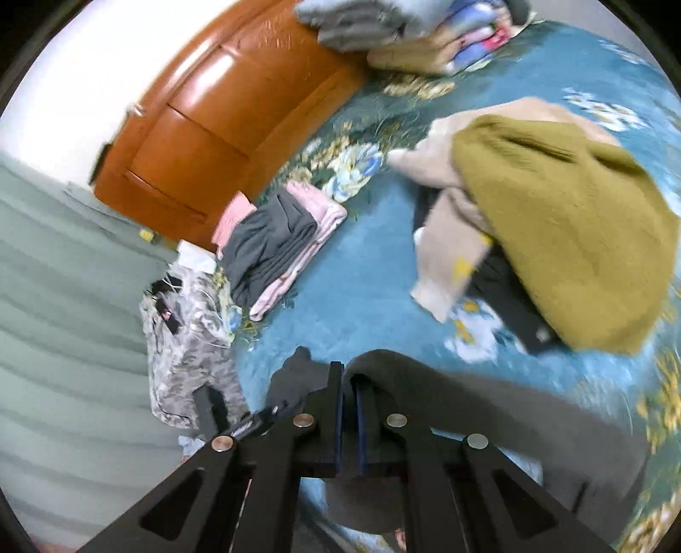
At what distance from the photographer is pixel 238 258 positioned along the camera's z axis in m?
0.565

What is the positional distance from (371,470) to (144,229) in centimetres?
121.5

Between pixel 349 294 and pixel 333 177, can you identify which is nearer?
pixel 349 294

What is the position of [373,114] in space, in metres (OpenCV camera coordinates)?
(0.088, -0.565, 0.648)

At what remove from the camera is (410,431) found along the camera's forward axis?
72 millimetres

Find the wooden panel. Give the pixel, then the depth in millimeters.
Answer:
[221, 111], 613 millimeters

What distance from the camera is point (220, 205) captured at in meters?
0.842

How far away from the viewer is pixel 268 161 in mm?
822

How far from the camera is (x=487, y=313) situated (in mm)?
336

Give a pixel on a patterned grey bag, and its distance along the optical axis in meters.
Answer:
[187,353], 0.736 meters

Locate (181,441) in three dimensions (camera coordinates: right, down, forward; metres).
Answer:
(-0.730, 0.636, 0.872)

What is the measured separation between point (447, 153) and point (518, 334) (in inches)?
10.96

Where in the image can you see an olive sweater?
[574, 238]

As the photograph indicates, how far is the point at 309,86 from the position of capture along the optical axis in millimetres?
681

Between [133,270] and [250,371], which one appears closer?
[250,371]

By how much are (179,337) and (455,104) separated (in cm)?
107.9

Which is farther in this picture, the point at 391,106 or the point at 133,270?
the point at 133,270

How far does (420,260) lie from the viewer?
1.303 feet

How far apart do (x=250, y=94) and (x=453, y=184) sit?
29.53 inches

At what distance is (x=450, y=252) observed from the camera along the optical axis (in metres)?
0.332
